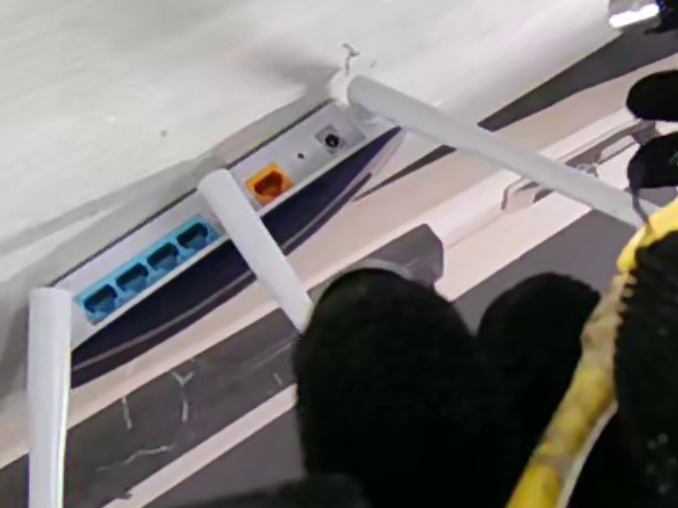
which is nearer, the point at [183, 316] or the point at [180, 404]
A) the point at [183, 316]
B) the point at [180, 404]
A
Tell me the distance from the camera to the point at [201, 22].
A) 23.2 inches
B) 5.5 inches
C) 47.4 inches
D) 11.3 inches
D
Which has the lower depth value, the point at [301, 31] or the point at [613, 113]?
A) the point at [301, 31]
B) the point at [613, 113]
A
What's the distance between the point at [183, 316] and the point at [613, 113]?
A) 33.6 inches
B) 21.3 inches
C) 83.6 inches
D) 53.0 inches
B
